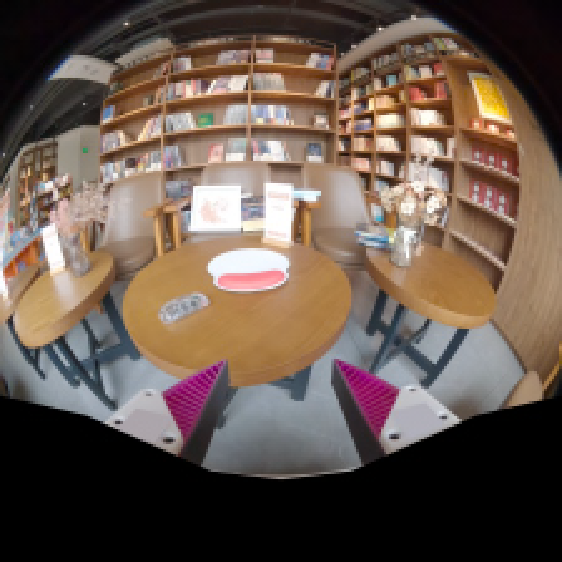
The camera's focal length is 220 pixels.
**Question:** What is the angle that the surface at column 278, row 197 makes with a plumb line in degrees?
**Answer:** approx. 1°

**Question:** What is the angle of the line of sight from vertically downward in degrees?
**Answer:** approx. 59°

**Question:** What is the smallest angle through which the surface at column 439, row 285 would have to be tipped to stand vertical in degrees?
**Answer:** approx. 89°

